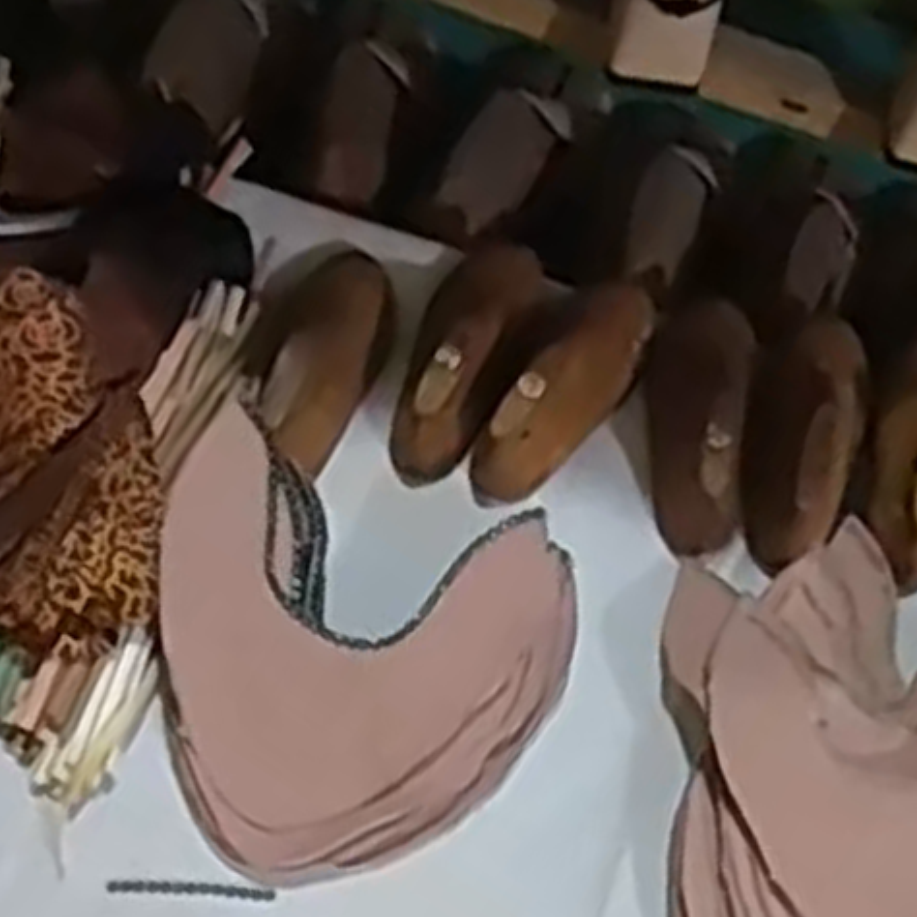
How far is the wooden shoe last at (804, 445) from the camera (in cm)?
72.7
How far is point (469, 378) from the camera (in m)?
0.72
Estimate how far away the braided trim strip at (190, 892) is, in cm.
64.5
